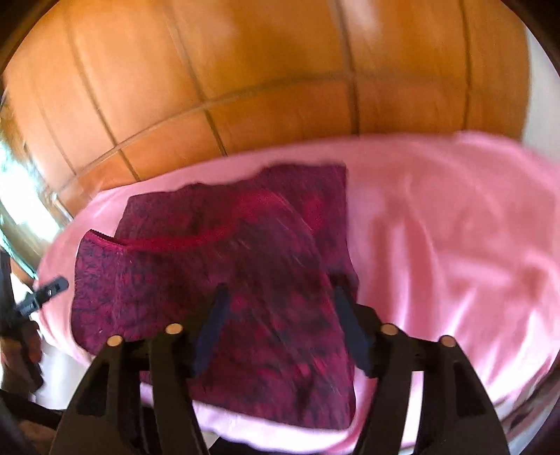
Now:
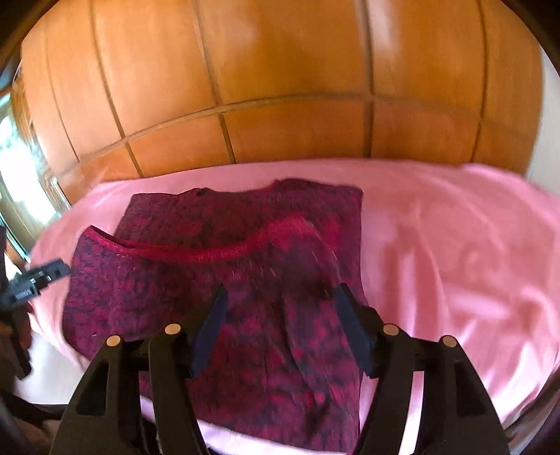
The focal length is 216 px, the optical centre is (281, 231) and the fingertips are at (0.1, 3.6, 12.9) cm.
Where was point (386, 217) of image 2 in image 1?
[375, 192]
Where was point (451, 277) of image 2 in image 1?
[446, 244]
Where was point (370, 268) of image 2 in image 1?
[360, 243]
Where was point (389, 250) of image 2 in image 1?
[378, 222]
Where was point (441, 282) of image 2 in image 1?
[435, 252]
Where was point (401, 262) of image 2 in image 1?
[391, 233]
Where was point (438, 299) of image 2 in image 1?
[432, 272]
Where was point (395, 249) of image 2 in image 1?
[384, 221]
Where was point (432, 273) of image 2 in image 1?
[425, 244]
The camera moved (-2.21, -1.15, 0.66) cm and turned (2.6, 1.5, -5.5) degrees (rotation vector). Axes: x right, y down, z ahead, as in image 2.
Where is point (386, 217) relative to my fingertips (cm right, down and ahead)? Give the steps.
Same point in image 1: (375, 192)
Lens distortion: too large to triangulate
Depth by eye ≈ 31.1 cm
Right of the camera ≈ 16.7 cm
Down from the camera ≈ -2.1 cm
From the fingertips = (right, down, depth) − fingertips = (16.7, -2.1, 31.1) − (0.1, 3.6, 12.9) = (16.6, -5.7, 18.2) cm
Would closing now pinch that exact spot? no
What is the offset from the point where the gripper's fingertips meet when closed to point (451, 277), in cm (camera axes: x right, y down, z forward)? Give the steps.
Same point in image 1: (446, 244)
Lens distortion: too large to triangulate
Depth by eye ≈ 21.1 cm
Right of the camera ≈ 22.2 cm
Down from the camera ≈ 6.0 cm
From the fingertips = (right, down, depth) − fingertips = (22.2, 6.0, 21.1) − (0.1, 3.6, 12.9) = (22.1, 2.4, 8.2) cm
Would closing now pinch that exact spot? no
